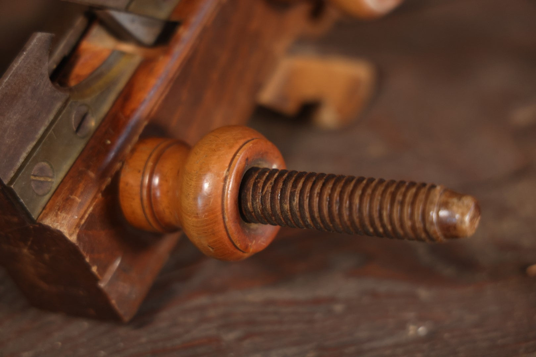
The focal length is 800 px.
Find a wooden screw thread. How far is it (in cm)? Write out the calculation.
Position in the image: (356, 204)
Endpoints: (240, 193), (478, 217)
Size in pixels = √((478 − 240)² + (217 − 193)²) = 239 px
Real size ≈ 7.8 cm
Depth = focal length × real size ÷ size in pixels = 800 × 7.8 ÷ 239 = 26.1 cm
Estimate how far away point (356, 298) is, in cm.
32.4
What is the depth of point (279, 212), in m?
0.27
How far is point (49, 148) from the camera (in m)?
0.28
